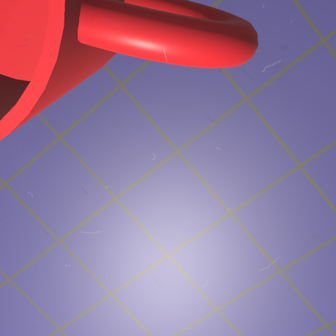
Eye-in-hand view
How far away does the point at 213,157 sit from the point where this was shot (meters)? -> 0.177 m
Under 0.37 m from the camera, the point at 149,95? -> yes
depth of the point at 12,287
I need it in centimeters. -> 20.9 cm
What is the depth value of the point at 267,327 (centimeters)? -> 20.0 cm
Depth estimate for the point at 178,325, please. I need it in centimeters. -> 20.5 cm
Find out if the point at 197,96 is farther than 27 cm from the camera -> no
